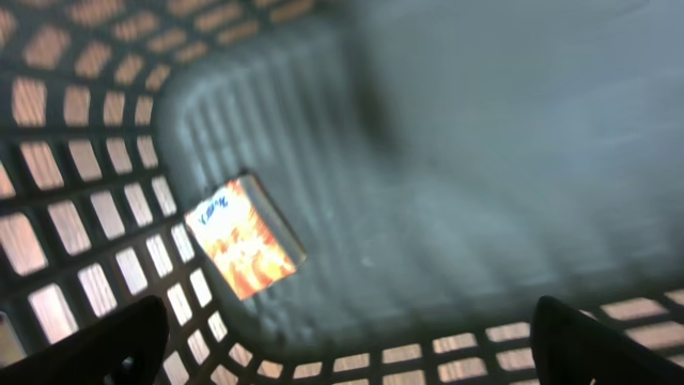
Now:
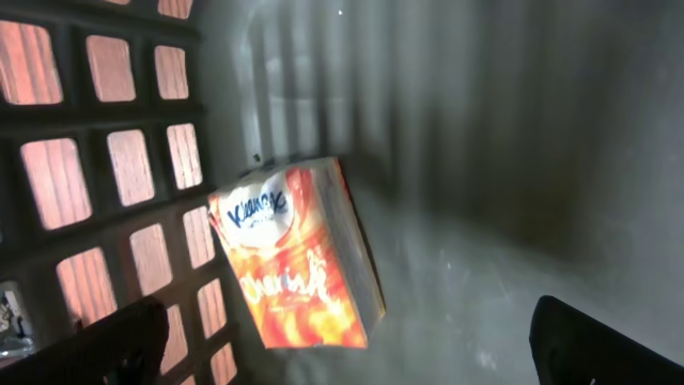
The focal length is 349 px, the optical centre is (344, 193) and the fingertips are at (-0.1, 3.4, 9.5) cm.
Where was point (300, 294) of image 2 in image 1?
[250, 251]
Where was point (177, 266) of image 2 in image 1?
[174, 260]
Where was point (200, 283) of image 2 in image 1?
[190, 270]
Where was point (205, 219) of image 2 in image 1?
[183, 232]
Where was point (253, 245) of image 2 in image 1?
[216, 233]
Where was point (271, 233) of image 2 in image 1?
[224, 222]
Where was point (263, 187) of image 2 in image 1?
[214, 197]
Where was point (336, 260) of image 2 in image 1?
[264, 224]
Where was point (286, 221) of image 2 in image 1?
[231, 212]
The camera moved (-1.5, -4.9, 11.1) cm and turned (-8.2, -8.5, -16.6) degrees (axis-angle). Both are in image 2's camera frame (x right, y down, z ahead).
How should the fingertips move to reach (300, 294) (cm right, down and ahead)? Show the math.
Same point in image 1: (250, 251)
Lens distortion: small
With the camera's turn undone = (250, 251) rotated by (8.2, 8.5, 16.6) degrees = (299, 179)
Disparity in y = 179 − 294 = -115 px
Pixels from centre = 179 − 193 = -14 px
Depth = (focal length × move down − pixels from centre × move ahead) ÷ disparity = (349 × (-4.9) − (-14) × 11.1) ÷ (-115) = (-1710.1 − (-155.4)) ÷ (-115) = -1554.7 ÷ (-115) = 13.5 cm
Right of the camera = (x − centre x) × depth ÷ focal length = (300 − 344) × 13.5 ÷ 349 = -1.7 cm
Down from the camera = (y − centre y) × depth ÷ focal length = (294 − 193) × 13.5 ÷ 349 = 3.9 cm
Offset = (right, down, depth) − fingertips = (-1.7, 3.9, 13.5) − (-0.1, 3.4, 9.5) = (-1.6, 0.5, 4.0) cm
Is that point where the fingertips would close? no
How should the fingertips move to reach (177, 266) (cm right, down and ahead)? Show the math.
Same point in image 1: (174, 260)
Lens distortion: small
With the camera's turn undone = (174, 260) rotated by (8.2, 8.5, 16.6) degrees = (230, 167)
Disparity in y = 167 − 266 = -99 px
Pixels from centre = 167 − 193 = -26 px
Depth = (focal length × move down − pixels from centre × move ahead) ÷ disparity = (349 × (-4.9) − (-26) × 11.1) ÷ (-99) = (-1710.1 − (-288.6)) ÷ (-99) = -1421.5 ÷ (-99) = 14.4 cm
Right of the camera = (x − centre x) × depth ÷ focal length = (177 − 344) × 14.4 ÷ 349 = -6.9 cm
Down from the camera = (y − centre y) × depth ÷ focal length = (266 − 193) × 14.4 ÷ 349 = 3.0 cm
Offset = (right, down, depth) − fingertips = (-6.9, 3.0, 14.4) − (-0.1, 3.4, 9.5) = (-6.8, -0.4, 4.9) cm
Is that point where the fingertips would close? no
